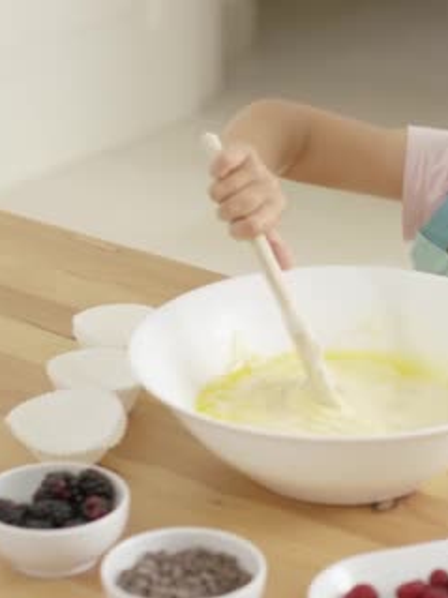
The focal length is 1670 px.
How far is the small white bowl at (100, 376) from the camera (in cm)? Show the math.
Edges: (46, 362), (139, 392)
Actual size ≈ 7.5 cm
Size in the image = √((139 − 46)² + (392 − 362)²) = 98 px
Distance from the camera = focal length × actual size ÷ size in the image = 1670 × 7.5 ÷ 98 = 127.8 cm
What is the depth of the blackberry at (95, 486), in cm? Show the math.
Edges: (75, 485), (113, 485)
Actual size ≈ 2.5 cm
Size in the image = 113 − 75 = 38 px
Distance from the camera = focal length × actual size ÷ size in the image = 1670 × 2.5 ÷ 38 = 109.9 cm
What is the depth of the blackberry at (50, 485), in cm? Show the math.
Edges: (34, 493), (72, 493)
Actual size ≈ 2.5 cm
Size in the image = 72 − 34 = 38 px
Distance from the camera = focal length × actual size ÷ size in the image = 1670 × 2.5 ÷ 38 = 109.9 cm
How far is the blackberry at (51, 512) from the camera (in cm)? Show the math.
Edges: (30, 510), (73, 510)
Actual size ≈ 2.7 cm
Size in the image = 73 − 30 = 43 px
Distance from the camera = focal length × actual size ÷ size in the image = 1670 × 2.7 ÷ 43 = 104.9 cm
